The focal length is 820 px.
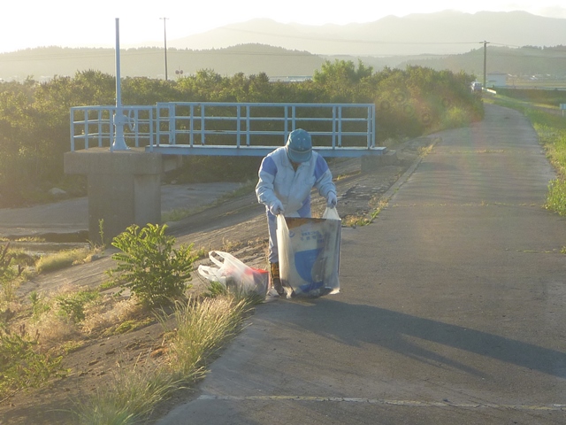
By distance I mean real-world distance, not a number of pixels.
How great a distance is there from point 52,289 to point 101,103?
25.8 meters

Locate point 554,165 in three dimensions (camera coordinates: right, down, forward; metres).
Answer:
(7.07, -1.23, 21.30)

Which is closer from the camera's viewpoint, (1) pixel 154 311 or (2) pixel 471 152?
(1) pixel 154 311

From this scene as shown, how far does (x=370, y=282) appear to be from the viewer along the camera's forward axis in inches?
326

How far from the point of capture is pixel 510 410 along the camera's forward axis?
4.86 m

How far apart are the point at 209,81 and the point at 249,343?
138 feet

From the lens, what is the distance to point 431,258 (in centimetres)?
950

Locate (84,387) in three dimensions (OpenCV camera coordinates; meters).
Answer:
(-1.38, 1.22, 5.70)

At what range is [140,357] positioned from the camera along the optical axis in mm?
6129

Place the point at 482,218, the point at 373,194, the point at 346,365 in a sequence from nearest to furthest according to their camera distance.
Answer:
the point at 346,365 → the point at 482,218 → the point at 373,194

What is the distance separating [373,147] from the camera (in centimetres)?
2264

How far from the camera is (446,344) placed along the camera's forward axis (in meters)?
6.16

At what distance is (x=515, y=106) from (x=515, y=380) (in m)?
59.4

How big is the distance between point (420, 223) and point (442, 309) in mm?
5366

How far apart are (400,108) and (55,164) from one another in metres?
16.5

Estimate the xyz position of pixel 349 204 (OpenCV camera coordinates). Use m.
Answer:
(1.22, -0.14, 14.98)

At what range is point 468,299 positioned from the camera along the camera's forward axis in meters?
7.48

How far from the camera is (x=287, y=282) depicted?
7.41 meters

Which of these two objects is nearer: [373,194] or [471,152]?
[373,194]

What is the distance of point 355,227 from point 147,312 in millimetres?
4543

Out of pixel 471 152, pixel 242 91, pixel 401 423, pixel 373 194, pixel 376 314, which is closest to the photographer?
pixel 401 423

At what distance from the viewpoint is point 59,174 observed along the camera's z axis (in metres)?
35.4

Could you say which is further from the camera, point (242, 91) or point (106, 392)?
point (242, 91)
